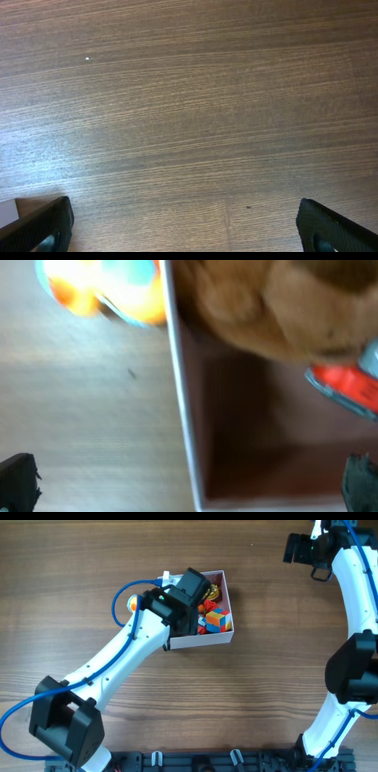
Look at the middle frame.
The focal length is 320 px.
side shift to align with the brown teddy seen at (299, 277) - 1.8 in to the right
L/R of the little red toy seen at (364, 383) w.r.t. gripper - Right
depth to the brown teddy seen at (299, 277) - 5.2 in
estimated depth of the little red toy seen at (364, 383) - 6.7 in
